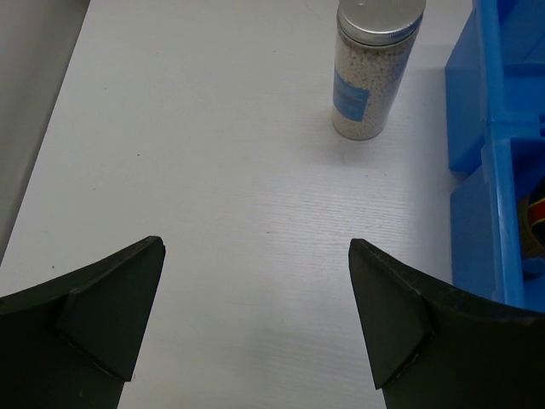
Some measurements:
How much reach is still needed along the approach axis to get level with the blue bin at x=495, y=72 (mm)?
Approx. 148 millimeters
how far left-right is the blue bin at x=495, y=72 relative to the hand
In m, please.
Right by 0.171 meters
